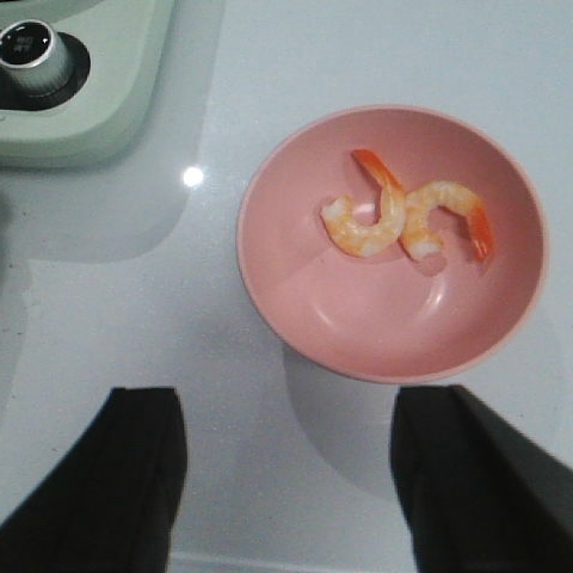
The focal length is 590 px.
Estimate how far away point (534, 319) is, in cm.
30.2
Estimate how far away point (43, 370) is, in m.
0.311
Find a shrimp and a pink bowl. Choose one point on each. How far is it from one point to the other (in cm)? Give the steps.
Shrimp: pixel (358, 239), depth ≈ 30.0 cm
Pink bowl: pixel (390, 319), depth ≈ 29.3 cm
Gap in the image plane ≈ 4.3 cm
Depth gap = 30.0 − 29.3 = 0.7 cm
Distance = √(gap in the image plane² + depth gap²) = √(4.3² + 0.7²) = 4.4 cm
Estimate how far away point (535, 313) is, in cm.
30.3
